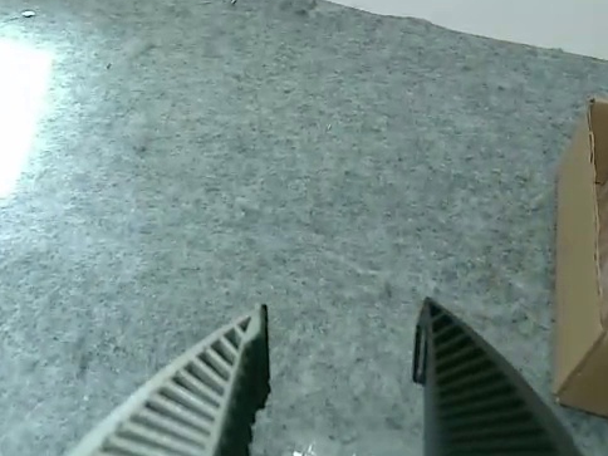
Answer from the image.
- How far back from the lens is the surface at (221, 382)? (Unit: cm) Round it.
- 11 centimetres
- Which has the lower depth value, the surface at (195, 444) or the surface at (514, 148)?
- the surface at (195, 444)
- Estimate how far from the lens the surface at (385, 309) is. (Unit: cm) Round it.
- 23 centimetres
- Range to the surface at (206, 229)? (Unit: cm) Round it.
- 26 centimetres
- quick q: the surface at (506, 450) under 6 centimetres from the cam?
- nope
